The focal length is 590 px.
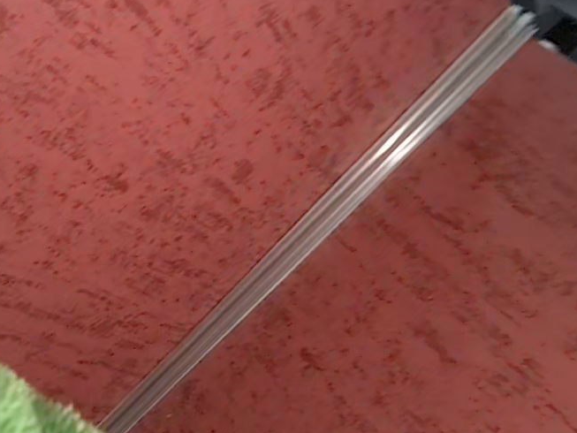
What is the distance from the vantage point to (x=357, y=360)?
0.900m

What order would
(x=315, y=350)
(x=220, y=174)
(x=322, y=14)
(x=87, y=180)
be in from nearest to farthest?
(x=87, y=180), (x=322, y=14), (x=220, y=174), (x=315, y=350)

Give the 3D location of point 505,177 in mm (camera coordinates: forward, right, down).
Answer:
(917, 266, -40)

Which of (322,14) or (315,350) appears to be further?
(315,350)

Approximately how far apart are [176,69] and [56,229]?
0.703 ft

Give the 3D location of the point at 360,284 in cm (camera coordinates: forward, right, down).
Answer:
(93.9, 9.6, 9.7)

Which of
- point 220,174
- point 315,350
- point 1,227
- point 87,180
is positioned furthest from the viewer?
point 315,350

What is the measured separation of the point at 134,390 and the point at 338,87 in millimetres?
557

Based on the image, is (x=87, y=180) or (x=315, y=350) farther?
(x=315, y=350)

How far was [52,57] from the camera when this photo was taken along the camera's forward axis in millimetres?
537

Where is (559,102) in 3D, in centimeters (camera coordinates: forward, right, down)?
(92.7, 32.4, -12.7)

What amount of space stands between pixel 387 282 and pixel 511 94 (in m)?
0.279

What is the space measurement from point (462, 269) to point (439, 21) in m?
0.298

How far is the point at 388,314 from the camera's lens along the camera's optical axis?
909 mm

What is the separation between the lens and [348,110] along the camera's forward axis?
87.3cm

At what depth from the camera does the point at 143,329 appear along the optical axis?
35.29 inches

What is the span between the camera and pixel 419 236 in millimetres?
933

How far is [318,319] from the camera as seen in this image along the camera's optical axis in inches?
37.18

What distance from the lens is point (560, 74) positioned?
938 millimetres

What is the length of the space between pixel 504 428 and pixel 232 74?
1.700ft

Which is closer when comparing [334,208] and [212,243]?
[212,243]

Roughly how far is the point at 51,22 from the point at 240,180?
35.5cm

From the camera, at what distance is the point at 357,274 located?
0.946m
